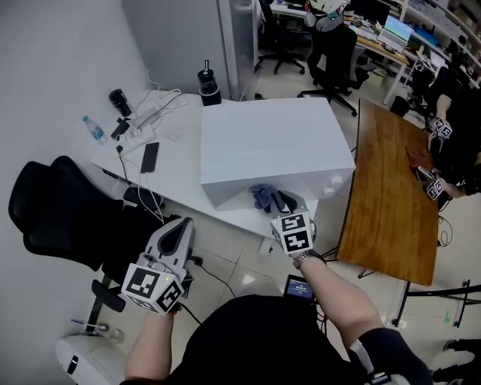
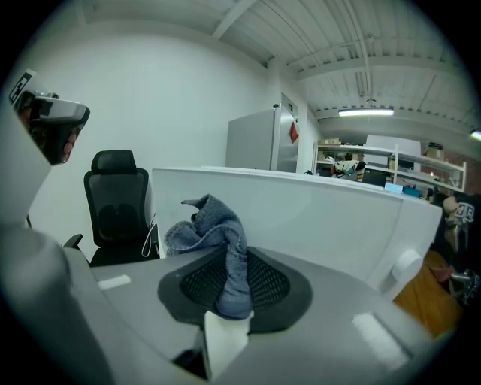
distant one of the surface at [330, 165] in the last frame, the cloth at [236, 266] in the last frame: surface at [330, 165] in the last frame
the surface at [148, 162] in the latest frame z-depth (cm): 78.2
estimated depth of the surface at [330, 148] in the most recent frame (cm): 236.3
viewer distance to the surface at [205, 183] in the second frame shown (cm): 12.7
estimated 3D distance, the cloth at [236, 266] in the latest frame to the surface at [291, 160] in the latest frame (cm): 103.9
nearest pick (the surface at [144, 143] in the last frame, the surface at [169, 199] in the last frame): surface at [169, 199] in the last frame
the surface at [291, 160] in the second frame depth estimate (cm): 95.1
